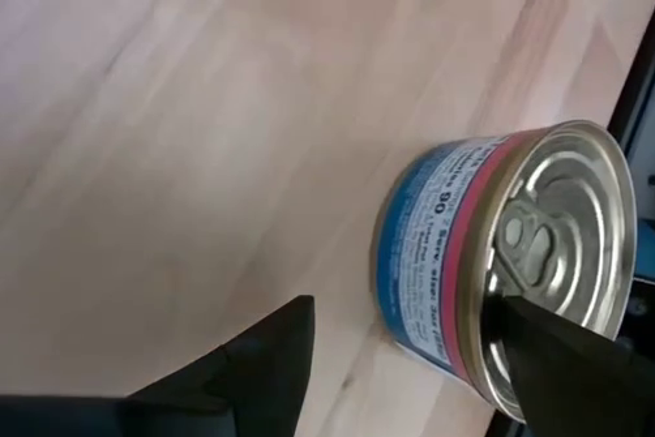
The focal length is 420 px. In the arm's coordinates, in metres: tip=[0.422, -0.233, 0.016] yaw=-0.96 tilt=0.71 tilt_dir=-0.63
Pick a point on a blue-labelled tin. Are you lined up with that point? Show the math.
Blue-labelled tin: at (508, 255)
Going straight down, the gripper lands at: (342, 295)
Offset right in the picture ≈ 0.021 m
Offset up in the picture ≈ 0.016 m
Picture right, in the arm's axes = (cos(yaw), sin(yaw)) = (cos(-0.96), sin(-0.96)) = (0.574, -0.819)
Picture up, in the arm's axes = (-sin(yaw), cos(yaw)) = (0.819, 0.574)
Move = offset right * picture right + offset up * picture up = 0.021 * (0.574, -0.819) + 0.016 * (0.819, 0.574) = (0.025, -0.008) m
Goal = tip + move = (0.422, -0.233) + (0.025, -0.008) = (0.447, -0.241) m
Length of the move = sqrt(0.025^2 + (-0.008)^2) = 0.026 m
Lined up (within 0.02 m)? 0.026 >= 0.02, so no
